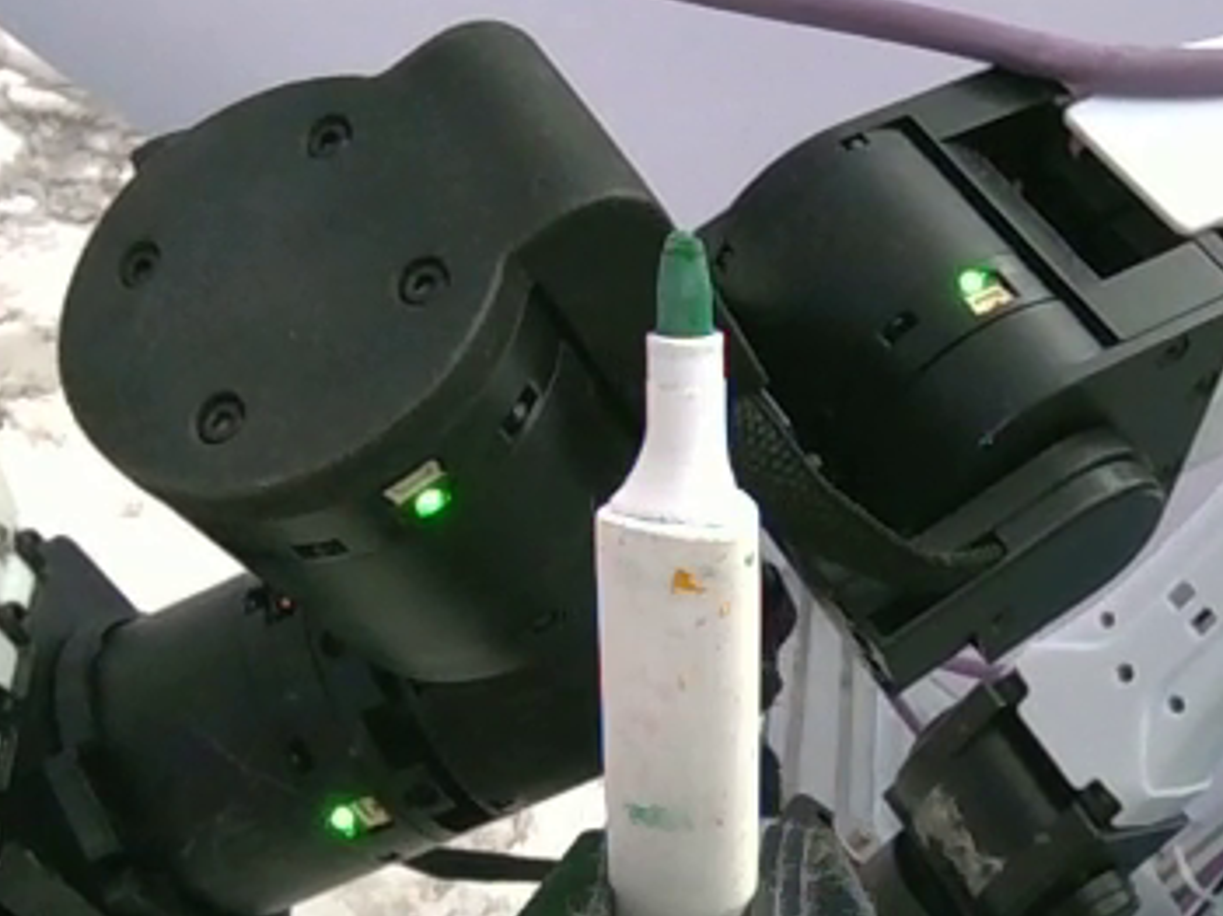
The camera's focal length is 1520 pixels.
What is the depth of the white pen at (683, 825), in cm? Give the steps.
Physical span ≈ 1.1 cm
Edge pixels: (608, 828), (755, 823)
Span in the image = √((755 − 608)² + (828 − 823)²) = 147 px
Distance = focal length × physical span / span in the image = 1520 × 1.1 / 147 = 11.4 cm
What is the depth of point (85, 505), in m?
0.48
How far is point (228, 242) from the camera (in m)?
0.17
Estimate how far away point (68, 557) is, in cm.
26.5
